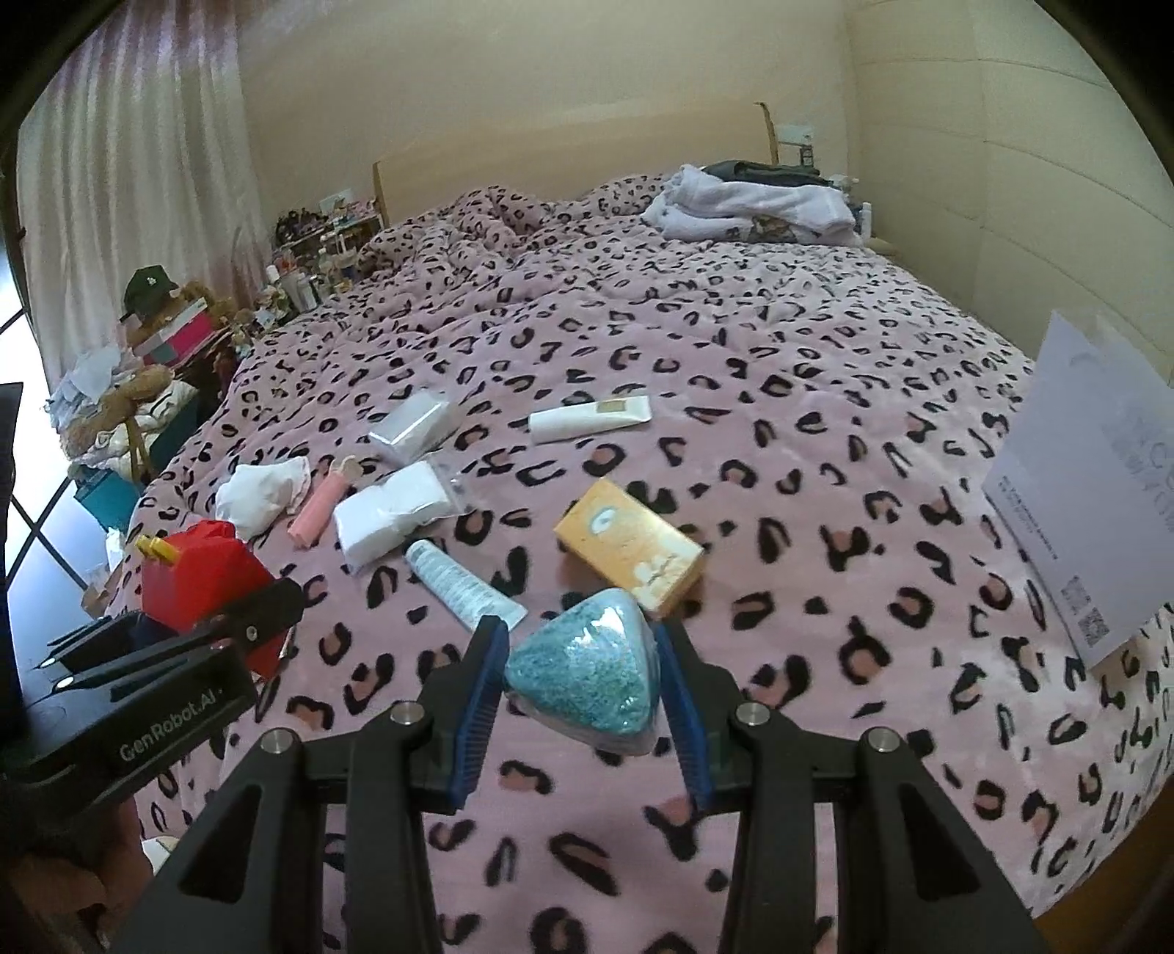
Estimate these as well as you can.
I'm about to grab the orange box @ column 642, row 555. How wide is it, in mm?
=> 48 millimeters, roughly.
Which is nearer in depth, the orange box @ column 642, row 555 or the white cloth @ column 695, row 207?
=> The orange box.
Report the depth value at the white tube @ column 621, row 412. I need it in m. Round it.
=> Depth: 0.38 meters.
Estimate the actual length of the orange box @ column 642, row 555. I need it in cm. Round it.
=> About 8 centimeters, I think.
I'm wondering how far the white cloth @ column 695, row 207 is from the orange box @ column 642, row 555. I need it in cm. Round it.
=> Straight line: 99 centimeters.
